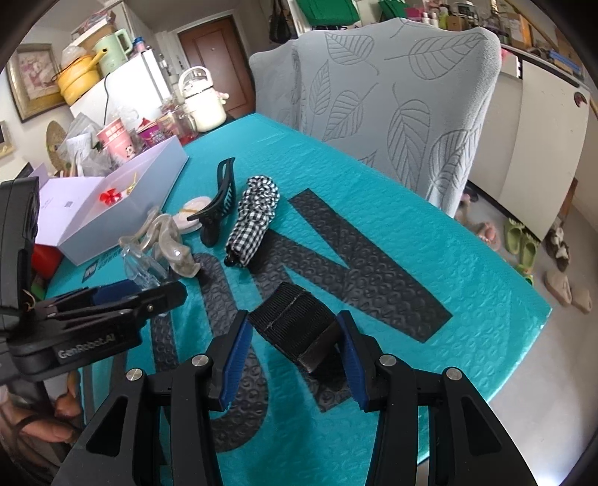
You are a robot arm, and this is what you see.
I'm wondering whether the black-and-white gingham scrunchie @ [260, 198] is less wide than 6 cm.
Yes.
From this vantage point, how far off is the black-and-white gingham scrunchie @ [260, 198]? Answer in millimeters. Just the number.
195
